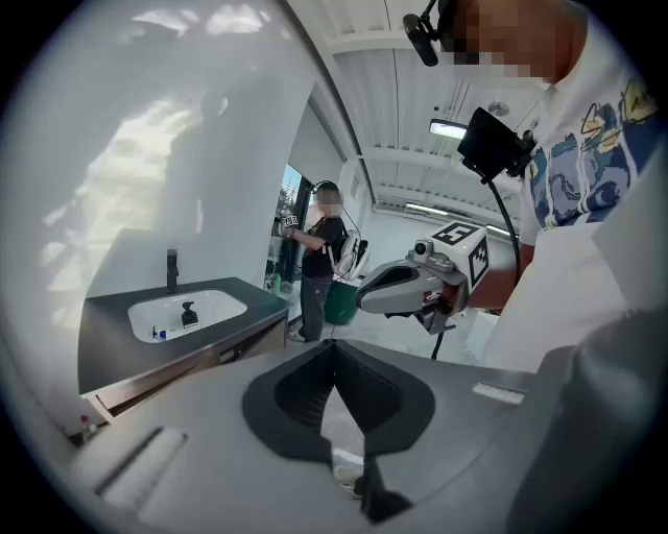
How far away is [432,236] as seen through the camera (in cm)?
20.4

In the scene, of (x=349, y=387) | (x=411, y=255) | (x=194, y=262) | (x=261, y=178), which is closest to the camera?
(x=349, y=387)

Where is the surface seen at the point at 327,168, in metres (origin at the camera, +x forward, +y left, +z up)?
(2.017, 0.106, 1.384)

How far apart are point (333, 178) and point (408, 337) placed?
8.870 feet

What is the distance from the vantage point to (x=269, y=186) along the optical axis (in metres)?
0.986

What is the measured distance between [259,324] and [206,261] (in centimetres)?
48.1

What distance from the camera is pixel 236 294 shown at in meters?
0.712

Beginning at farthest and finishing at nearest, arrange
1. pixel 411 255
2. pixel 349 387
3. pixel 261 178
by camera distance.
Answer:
pixel 261 178
pixel 411 255
pixel 349 387

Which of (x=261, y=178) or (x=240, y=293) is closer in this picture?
(x=240, y=293)

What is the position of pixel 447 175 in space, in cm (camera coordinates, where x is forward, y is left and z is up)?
(230.3, -206.9, 166.9)

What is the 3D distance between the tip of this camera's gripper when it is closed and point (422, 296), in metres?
0.115

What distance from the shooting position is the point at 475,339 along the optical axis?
6.615 feet

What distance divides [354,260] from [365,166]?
8.218ft

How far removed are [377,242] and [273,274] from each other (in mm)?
2888

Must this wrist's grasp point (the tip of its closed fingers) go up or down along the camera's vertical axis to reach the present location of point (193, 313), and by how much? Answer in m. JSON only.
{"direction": "down", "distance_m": 0.150}

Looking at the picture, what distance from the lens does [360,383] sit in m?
0.075

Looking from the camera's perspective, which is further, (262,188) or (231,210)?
(262,188)

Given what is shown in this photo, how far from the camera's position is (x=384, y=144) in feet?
7.115

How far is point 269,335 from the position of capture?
0.663 metres

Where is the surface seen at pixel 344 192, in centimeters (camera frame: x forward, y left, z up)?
(256.0, -17.6, 127.1)

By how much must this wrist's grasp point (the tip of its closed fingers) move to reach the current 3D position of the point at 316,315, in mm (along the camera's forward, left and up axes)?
(1219, 164, -376)

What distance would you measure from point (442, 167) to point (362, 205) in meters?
1.940

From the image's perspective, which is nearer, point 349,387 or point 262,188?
point 349,387

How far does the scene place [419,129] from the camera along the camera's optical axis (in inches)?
64.49

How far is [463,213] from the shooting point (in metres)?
3.372

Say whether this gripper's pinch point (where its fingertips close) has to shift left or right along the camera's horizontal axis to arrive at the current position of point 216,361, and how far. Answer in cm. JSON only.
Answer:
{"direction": "left", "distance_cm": 39.7}

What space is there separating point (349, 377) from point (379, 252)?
12.867 feet
